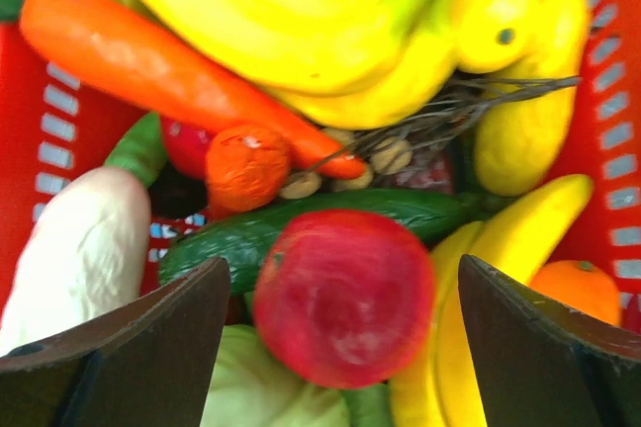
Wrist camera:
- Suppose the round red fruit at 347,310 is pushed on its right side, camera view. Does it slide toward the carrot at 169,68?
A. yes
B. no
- A. yes
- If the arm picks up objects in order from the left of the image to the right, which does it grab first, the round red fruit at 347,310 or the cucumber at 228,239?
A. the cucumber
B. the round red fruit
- A. the cucumber
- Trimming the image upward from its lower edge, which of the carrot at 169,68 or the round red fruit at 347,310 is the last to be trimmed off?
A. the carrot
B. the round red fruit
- A. the carrot
